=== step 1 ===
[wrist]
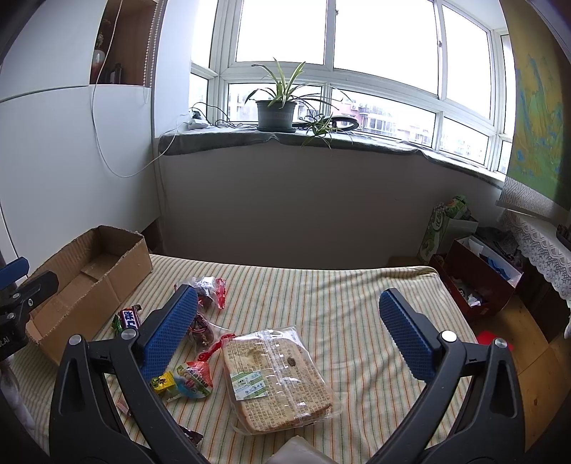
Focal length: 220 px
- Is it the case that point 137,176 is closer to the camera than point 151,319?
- Nope.
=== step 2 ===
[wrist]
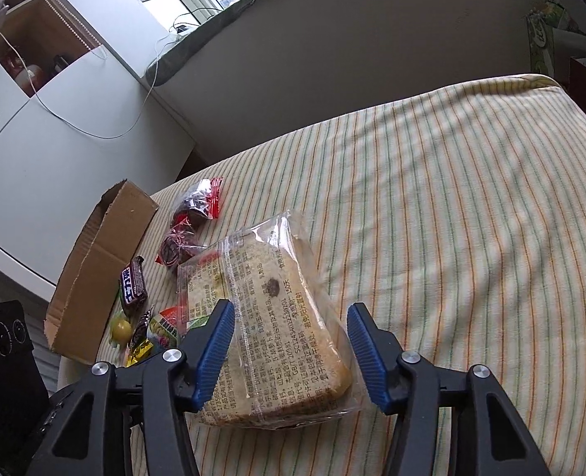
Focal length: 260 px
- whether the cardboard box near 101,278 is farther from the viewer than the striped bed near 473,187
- Yep.
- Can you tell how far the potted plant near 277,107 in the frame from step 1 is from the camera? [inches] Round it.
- 27 inches.
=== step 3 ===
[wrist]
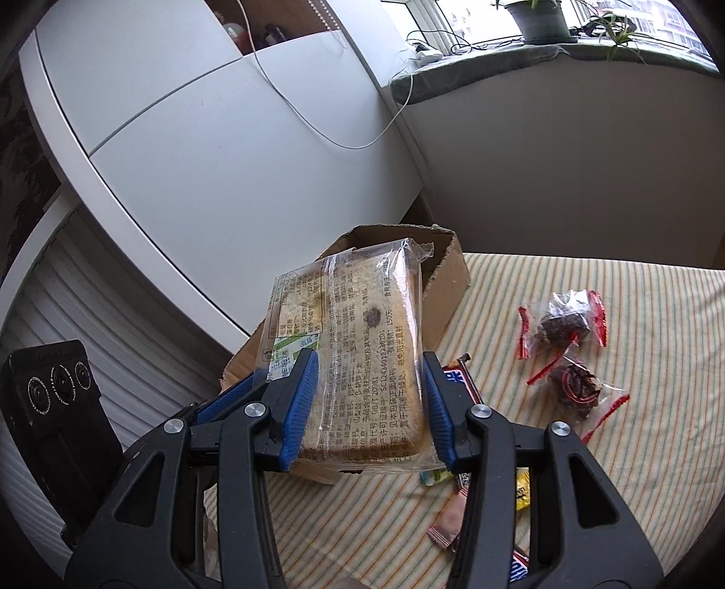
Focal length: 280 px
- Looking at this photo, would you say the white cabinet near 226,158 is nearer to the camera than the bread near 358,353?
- Nope.
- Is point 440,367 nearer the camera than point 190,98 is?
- Yep.
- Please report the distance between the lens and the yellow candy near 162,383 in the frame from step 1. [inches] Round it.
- 6 inches.
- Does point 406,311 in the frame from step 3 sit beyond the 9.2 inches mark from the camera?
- Nope.
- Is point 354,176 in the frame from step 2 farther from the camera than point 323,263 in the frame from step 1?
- Nope.
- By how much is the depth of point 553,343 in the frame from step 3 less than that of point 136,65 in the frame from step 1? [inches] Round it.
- 13 inches.
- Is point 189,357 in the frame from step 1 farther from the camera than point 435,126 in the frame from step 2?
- Yep.
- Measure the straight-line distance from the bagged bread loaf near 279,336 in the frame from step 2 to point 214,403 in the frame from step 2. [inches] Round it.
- 2 inches.
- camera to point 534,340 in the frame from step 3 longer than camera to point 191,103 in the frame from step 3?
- Nope.
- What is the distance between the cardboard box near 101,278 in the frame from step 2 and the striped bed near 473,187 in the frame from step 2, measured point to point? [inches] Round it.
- 15 inches.
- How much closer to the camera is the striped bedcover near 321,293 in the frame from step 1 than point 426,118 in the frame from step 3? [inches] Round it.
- 11 inches.
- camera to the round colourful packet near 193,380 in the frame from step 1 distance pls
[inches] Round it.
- 7 inches.
